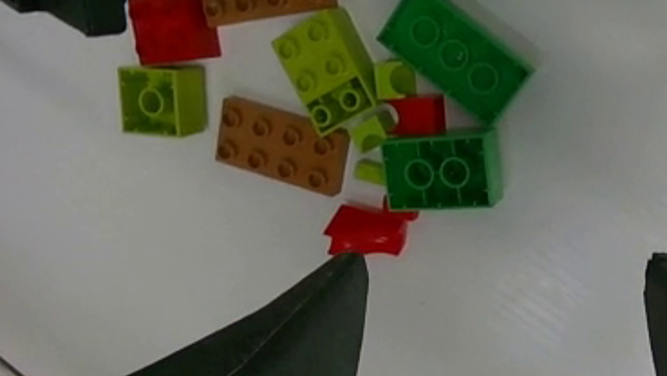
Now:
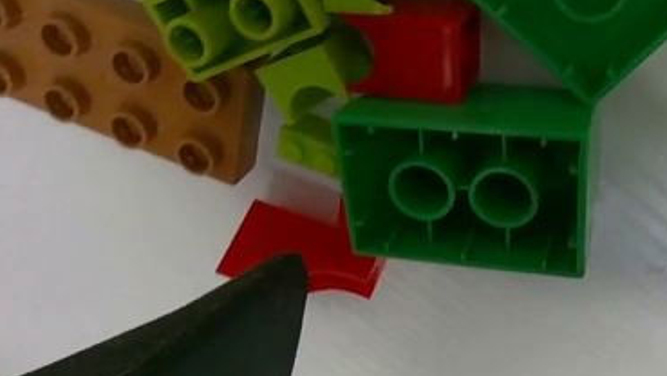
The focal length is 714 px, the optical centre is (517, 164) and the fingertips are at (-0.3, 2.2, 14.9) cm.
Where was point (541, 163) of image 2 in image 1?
[469, 153]
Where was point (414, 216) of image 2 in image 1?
[416, 187]
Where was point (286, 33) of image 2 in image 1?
[362, 108]
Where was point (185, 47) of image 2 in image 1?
[319, 118]
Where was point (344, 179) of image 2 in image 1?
[385, 171]
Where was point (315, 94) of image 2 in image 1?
[372, 140]
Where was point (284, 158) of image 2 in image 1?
[356, 178]
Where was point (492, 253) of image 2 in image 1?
[451, 201]
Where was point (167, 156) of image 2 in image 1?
[301, 184]
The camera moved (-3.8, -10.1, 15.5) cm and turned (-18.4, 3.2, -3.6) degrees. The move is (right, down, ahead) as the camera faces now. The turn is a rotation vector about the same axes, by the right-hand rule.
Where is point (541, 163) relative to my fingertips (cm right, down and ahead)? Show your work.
In image 1: (469, 153)
Lens distortion: small
Without the rotation = (469, 153) rotated by (18.4, -3.2, 3.6) degrees = (433, -91)
Parallax in y = -91 - 163 = -254 px
Pixels from centre = -91 - 164 = -255 px
Depth = (focal length × move down - pixels from centre × move ahead) / parallax = (714 × (-10.1) - (-255) × 15.5) / (-254) = (-7211.4 - (-3952.5)) / (-254) = -3258.9 / (-254) = 12.8 cm
Right of the camera = (x - centre x) × depth / focal length = (541 - 517) × 12.8 / 714 = 0.4 cm
Down from the camera = (y - centre y) × depth / focal length = (163 - 164) × 12.8 / 714 = 0.0 cm
From the fingertips = (right, down, depth) - fingertips = (0.4, 0.0, 12.8) - (-0.3, 2.2, 14.9) = (0.7, -2.2, -2.1) cm
Between the fingers? no
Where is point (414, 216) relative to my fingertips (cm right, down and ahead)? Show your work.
In image 1: (416, 187)
Lens distortion: small
Without the rotation = (416, 187) rotated by (18.4, -3.2, 3.6) degrees = (375, -57)
Parallax in y = -57 - 216 = -273 px
Pixels from centre = -57 - 164 = -221 px
Depth = (focal length × move down - pixels from centre × move ahead) / parallax = (714 × (-10.1) - (-221) × 15.5) / (-273) = (-7211.4 - (-3425.5)) / (-273) = -3785.9 / (-273) = 13.9 cm
Right of the camera = (x - centre x) × depth / focal length = (414 - 517) × 13.9 / 714 = -2.0 cm
Down from the camera = (y - centre y) × depth / focal length = (216 - 164) × 13.9 / 714 = 1.0 cm
From the fingertips = (right, down, depth) - fingertips = (-2.0, 1.0, 13.9) - (-0.3, 2.2, 14.9) = (-1.7, -1.2, -1.0) cm
Between the fingers? maybe
